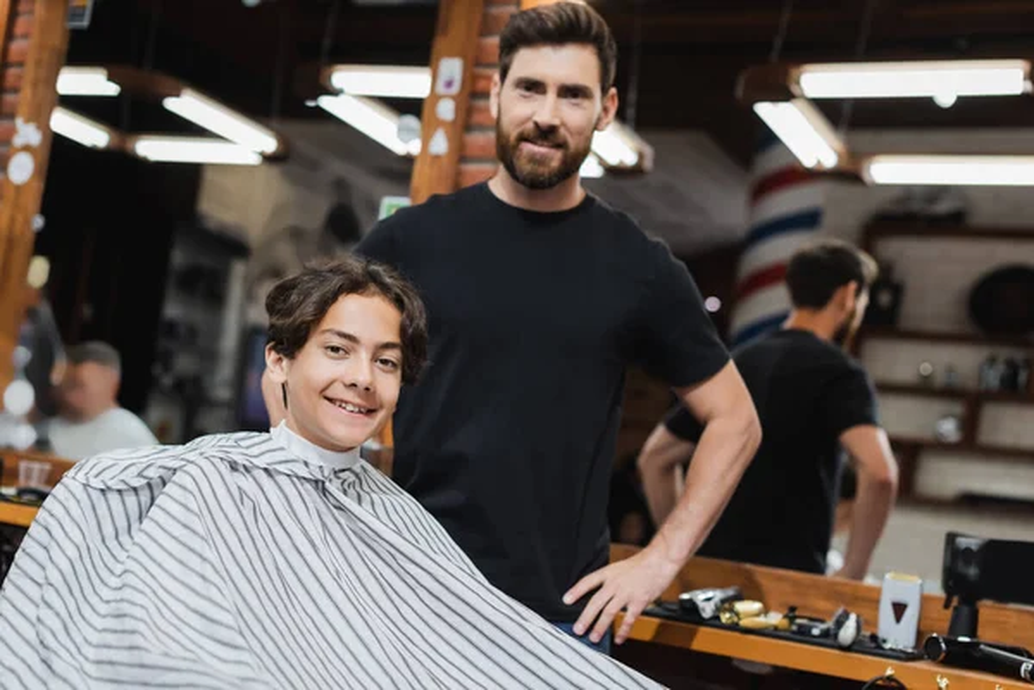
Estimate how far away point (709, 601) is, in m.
2.586
